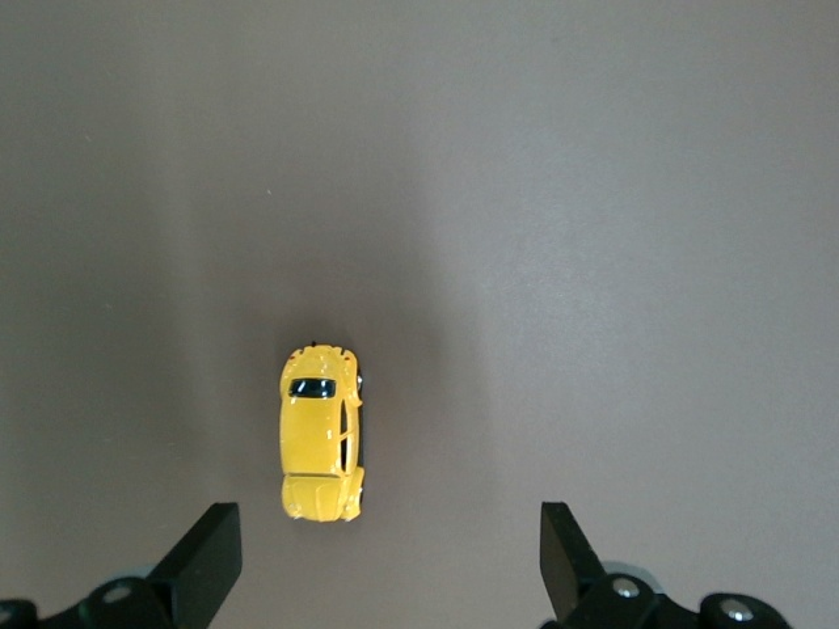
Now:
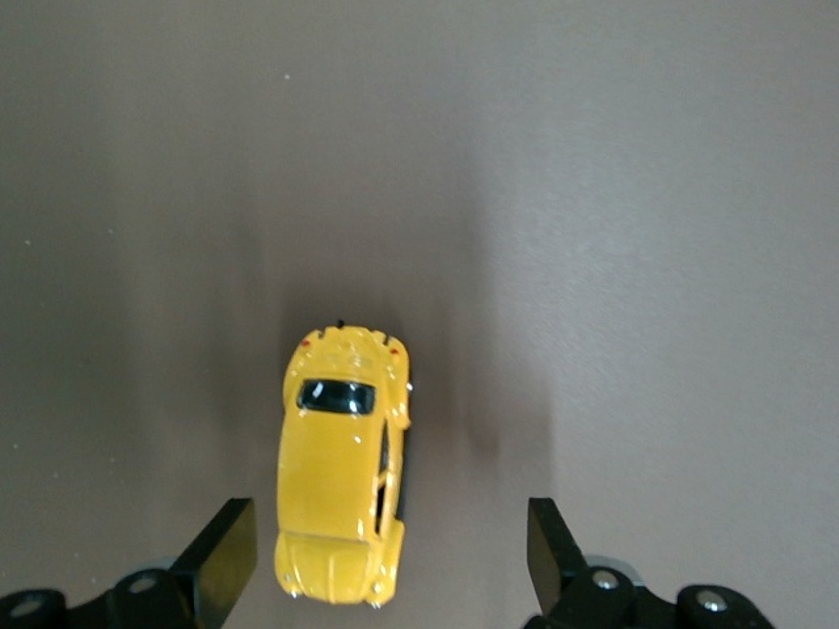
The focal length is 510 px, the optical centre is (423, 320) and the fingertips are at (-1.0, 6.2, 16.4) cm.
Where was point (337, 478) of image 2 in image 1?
[316, 438]
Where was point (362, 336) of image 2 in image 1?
[327, 350]
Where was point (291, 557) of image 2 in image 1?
[292, 492]
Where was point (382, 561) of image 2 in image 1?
[349, 491]
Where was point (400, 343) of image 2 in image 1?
[351, 353]
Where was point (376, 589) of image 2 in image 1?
[347, 509]
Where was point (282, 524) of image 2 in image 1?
[286, 471]
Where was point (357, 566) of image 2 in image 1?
[333, 495]
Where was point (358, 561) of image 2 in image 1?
[334, 491]
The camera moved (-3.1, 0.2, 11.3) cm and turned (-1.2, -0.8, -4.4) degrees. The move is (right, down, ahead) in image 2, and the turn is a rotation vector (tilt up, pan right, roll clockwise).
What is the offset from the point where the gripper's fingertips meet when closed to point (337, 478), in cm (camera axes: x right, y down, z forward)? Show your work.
In image 1: (316, 438)
Lens distortion: small
Without the rotation = (316, 438) rotated by (1.2, 0.8, 4.4) degrees = (316, 418)
Parallax in y = 418 - 478 = -60 px
Pixels from centre = 418 - 320 = 98 px
Depth = (focal length * move down - pixels from centre * move ahead) / parallax = (510 * 0.2 - 98 * 11.3) / (-60) = (102 - 1107.4) / (-60) = -1005.4 / (-60) = 16.8 cm
Right of the camera = (x - centre x) * depth / focal length = (337 - 423) * 16.8 / 510 = -2.8 cm
Down from the camera = (y - centre y) * depth / focal length = (478 - 320) * 16.8 / 510 = 5.2 cm
From the fingertips = (right, down, depth) - fingertips = (-2.8, 5.2, 16.8) - (-1.0, 6.2, 16.4) = (-1.8, -1.0, 0.4) cm
Would closing now pinch that exact spot? yes
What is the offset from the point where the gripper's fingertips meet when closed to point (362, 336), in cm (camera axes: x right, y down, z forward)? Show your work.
In image 1: (327, 350)
Lens distortion: small
Without the rotation = (327, 350) rotated by (1.2, 0.8, 4.4) degrees = (333, 332)
Parallax in x = 333 - 362 = -29 px
Pixels from centre = 333 - 423 = -90 px
Depth = (focal length * move right - pixels from centre * move ahead) / parallax = (510 * (-3.1) - (-90) * 11.3) / (-29) = (-1581 - (-1017)) / (-29) = -564 / (-29) = 19.4 cm
Right of the camera = (x - centre x) * depth / focal length = (362 - 423) * 19.4 / 510 = -2.3 cm
Down from the camera = (y - centre y) * depth / focal length = (336 - 320) * 19.4 / 510 = 0.6 cm
From the fingertips = (right, down, depth) - fingertips = (-2.3, 0.6, 19.4) - (-1.0, 6.2, 16.4) = (-1.3, -5.6, 3.0) cm
Would closing now pinch that exact spot? no
